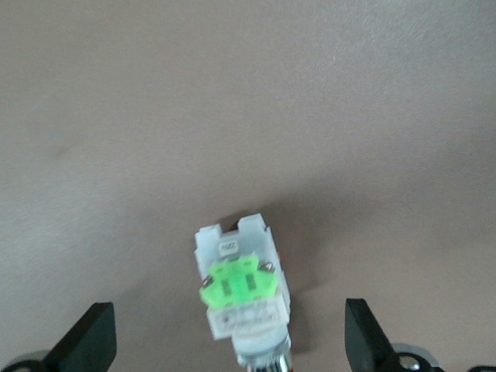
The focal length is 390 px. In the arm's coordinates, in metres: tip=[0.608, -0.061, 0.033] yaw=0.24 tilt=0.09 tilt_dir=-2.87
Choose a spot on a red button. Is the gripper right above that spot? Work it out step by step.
Red button: pixel (245, 304)
Going straight down, the gripper lands at: (237, 295)
Error right in the image ≈ 0.004 m
Error up in the image ≈ -0.005 m
Image right, in the arm's axes = (cos(yaw), sin(yaw)) = (cos(0.24), sin(0.24)) = (0.971, 0.238)
Image up, in the arm's axes = (-sin(yaw), cos(yaw)) = (-0.238, 0.971)
Move = error right × image right + error up × image up = 0.004 × (0.971, 0.238) + (-0.005) × (-0.238, 0.971) = (0.005, -0.004) m
Goal = tip + move = (0.608, -0.061) + (0.005, -0.004) = (0.613, -0.065) m
Distance to move = √(0.005² + (-0.004)²) = 0.006 m
Lined up (within 0.02 m)? 0.006 < 0.02, so yes
